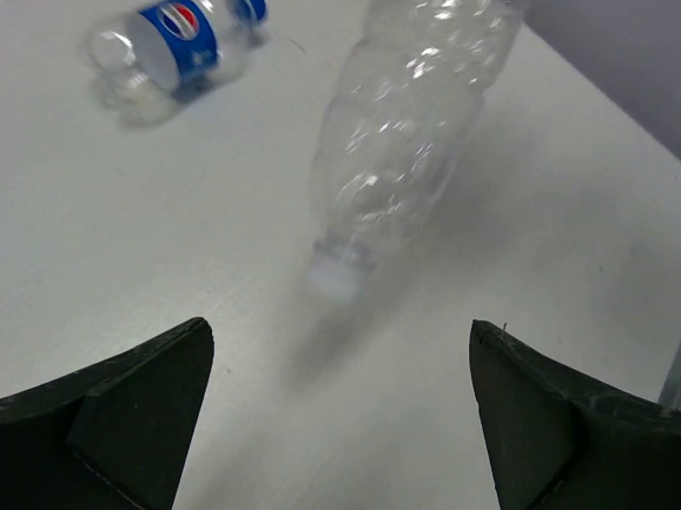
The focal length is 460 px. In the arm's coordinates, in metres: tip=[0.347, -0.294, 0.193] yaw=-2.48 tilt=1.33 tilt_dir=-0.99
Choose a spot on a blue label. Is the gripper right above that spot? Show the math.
Blue label: pixel (179, 20)
Where the gripper would land: (264, 413)
Gap right in the picture ≈ -0.093 m
Gap up in the picture ≈ 0.264 m
Picture right, in the arm's axes = (cos(yaw), sin(yaw)) = (cos(-2.48), sin(-2.48)) = (-0.789, -0.614)
Picture up, in the arm's axes = (-sin(yaw), cos(yaw)) = (0.614, -0.789)
Move = gap right * picture right + gap up * picture up = -0.093 * (-0.789, -0.614) + 0.264 * (0.614, -0.789) = (0.235, -0.151) m
Goal = tip + move = (0.347, -0.294) + (0.235, -0.151) = (0.582, -0.445) m
Length of the move = sqrt(0.235^2 + (-0.151)^2) = 0.279 m
Lined up (within 0.02 m)? 0.279 >= 0.02, so no
